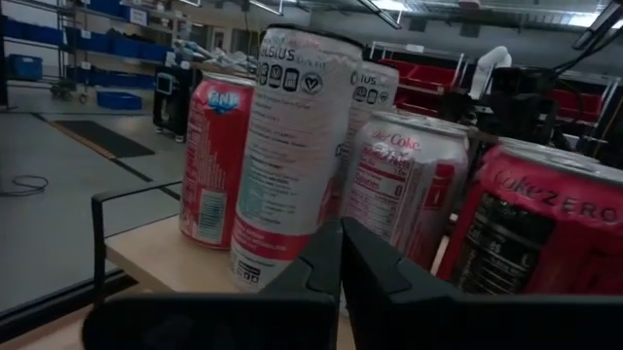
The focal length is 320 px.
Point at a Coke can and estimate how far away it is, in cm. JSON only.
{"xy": [407, 169], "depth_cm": 15.4}
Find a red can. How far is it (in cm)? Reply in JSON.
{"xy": [224, 92], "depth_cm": 19.6}
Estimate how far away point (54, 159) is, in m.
2.397
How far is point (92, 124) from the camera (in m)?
3.376
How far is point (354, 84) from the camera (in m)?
0.168
